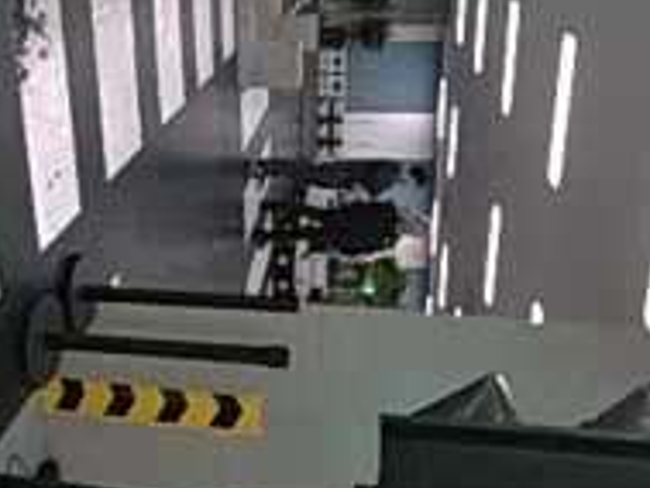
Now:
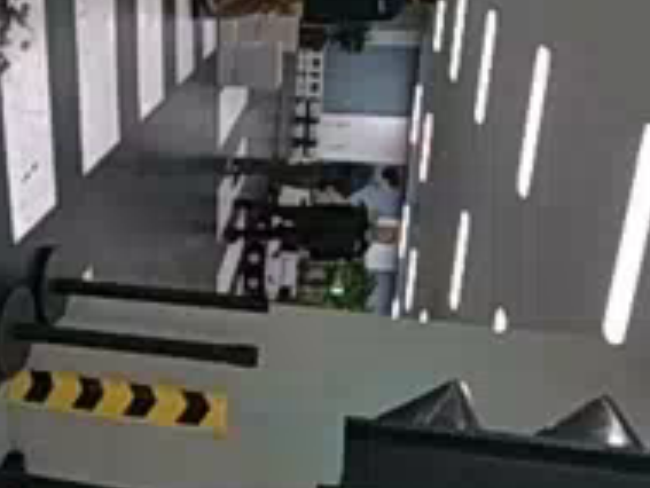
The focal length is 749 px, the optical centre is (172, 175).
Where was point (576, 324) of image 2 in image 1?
[615, 314]
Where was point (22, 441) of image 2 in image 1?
[55, 450]
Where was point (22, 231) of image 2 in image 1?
[46, 241]
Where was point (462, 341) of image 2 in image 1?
[498, 335]
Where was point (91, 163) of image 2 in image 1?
[114, 171]
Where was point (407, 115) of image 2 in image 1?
[433, 110]
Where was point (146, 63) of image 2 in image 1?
[165, 68]
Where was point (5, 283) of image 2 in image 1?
[32, 293]
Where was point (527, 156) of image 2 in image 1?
[557, 146]
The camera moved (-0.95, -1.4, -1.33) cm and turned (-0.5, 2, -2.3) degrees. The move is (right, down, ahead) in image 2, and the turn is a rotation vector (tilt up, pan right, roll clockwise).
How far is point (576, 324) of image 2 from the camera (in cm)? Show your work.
Match in image 1: (615, 314)
Lens distortion: small
With the camera's turn undone = (615, 314) rotated by (0.5, -2, 2.3) degrees = (574, 321)
Disparity in y = 321 - 324 = -3 px, too small to triangulate
Depth ≈ 469.5 cm
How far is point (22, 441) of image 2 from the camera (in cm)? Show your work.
Match in image 1: (55, 450)
Lens distortion: small
With the camera's turn undone = (55, 450) rotated by (0.5, -2, 2.3) degrees = (18, 439)
Disparity in x = 18 - 22 = -4 px, too small to triangulate
Depth ≈ 274.5 cm
